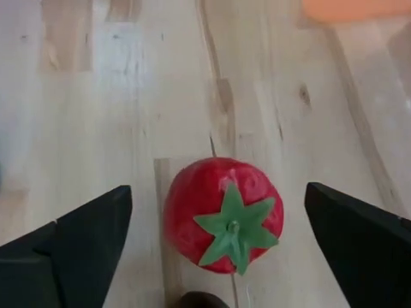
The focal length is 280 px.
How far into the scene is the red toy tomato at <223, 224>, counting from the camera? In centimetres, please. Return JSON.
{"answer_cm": 13.5}
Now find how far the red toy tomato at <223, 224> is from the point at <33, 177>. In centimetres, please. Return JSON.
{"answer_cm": 14.2}
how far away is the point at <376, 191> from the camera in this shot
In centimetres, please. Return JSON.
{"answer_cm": 21.0}
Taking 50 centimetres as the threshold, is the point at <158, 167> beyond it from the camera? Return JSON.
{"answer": false}
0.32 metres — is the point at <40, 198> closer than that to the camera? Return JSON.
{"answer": true}
